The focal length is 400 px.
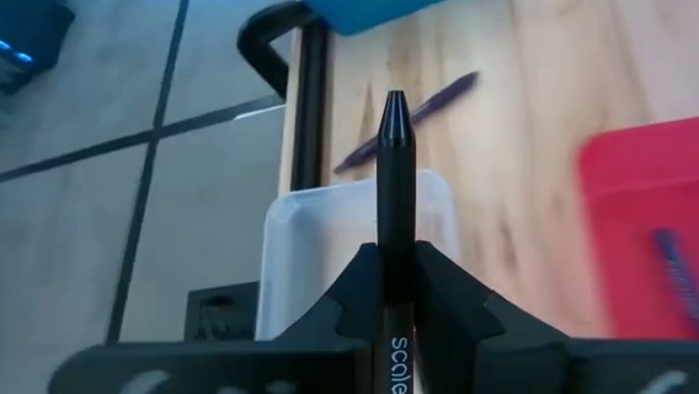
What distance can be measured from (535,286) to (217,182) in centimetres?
150.8

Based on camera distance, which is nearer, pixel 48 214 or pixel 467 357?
pixel 467 357

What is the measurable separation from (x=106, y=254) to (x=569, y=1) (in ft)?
6.371

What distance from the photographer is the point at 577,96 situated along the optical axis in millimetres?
281

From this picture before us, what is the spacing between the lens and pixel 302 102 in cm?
37.0

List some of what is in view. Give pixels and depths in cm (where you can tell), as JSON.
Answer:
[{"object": "clear bin", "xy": [289, 256]}, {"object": "black pen", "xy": [394, 169], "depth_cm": 9.6}]

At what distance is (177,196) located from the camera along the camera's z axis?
5.517 ft

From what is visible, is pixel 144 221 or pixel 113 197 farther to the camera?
pixel 113 197

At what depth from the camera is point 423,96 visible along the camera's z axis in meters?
0.336

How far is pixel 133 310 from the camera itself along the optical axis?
156.7 cm

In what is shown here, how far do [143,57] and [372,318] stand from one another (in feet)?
8.266

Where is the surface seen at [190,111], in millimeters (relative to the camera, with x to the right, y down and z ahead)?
(-733, -394, 1842)

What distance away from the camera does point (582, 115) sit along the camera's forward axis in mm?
275

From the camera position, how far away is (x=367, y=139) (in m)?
0.346

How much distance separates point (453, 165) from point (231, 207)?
4.389 ft

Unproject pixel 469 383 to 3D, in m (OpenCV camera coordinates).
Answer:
(0.018, 0.028, 0.060)

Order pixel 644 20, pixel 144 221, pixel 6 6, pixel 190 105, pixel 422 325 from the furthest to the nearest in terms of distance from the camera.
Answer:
pixel 6 6 → pixel 190 105 → pixel 144 221 → pixel 644 20 → pixel 422 325

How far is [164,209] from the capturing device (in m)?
1.689
